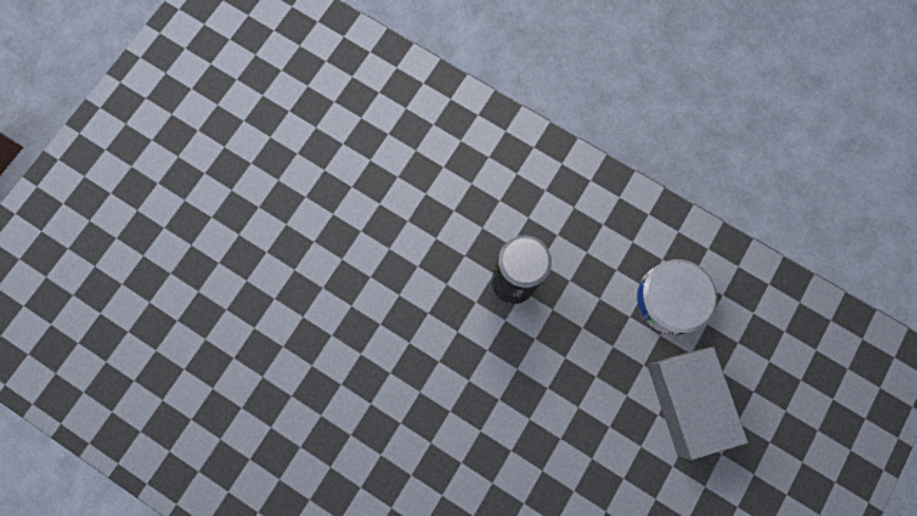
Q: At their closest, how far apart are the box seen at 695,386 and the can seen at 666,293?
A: around 0.9 inches
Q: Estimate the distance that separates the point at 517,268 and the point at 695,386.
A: around 9.7 inches
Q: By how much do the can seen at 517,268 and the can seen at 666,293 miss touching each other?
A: around 4.8 inches
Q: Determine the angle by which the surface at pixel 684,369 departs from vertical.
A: around 90 deg
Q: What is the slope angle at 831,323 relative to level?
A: around 0 deg
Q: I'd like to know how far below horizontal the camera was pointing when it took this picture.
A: around 78 deg
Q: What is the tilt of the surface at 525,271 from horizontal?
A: around 0 deg
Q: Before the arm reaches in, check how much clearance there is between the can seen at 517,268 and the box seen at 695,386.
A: around 6.1 inches
